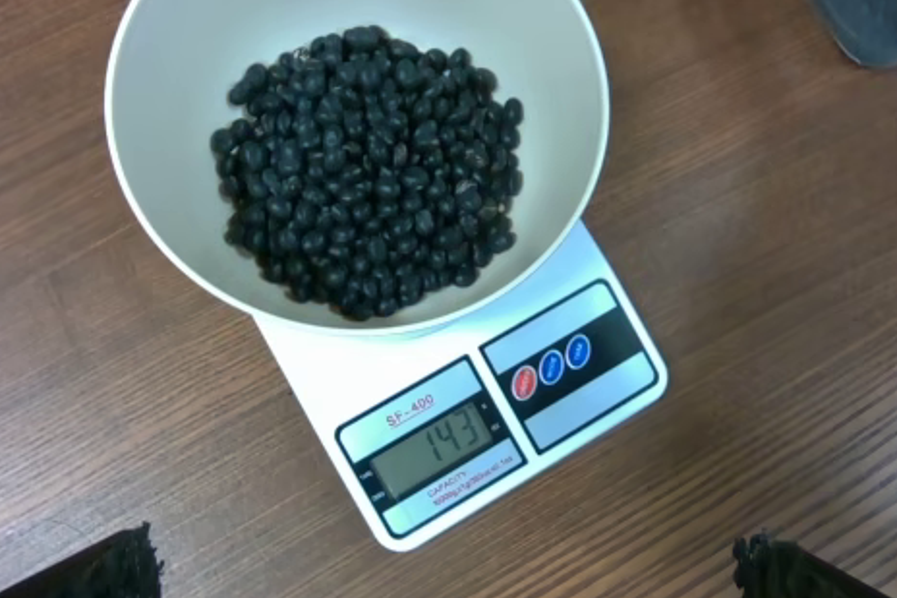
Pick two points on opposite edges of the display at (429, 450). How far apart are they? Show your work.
Physical size ≈ 5.1 cm
Opposite edges: (381, 481), (480, 420)
Size in pixels = √((480 − 381)² + (481 − 420)²) = 116 px
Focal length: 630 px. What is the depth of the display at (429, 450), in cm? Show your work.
Depth = focal length × physical size / size in pixels = 630 × 5.1 / 116 = 27.7 cm
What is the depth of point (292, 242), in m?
0.25
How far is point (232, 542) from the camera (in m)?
0.28
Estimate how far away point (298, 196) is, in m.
0.25
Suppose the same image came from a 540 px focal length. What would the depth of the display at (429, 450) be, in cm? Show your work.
Depth = focal length × physical size / size in pixels = 540 × 5.1 / 116 = 23.7 cm
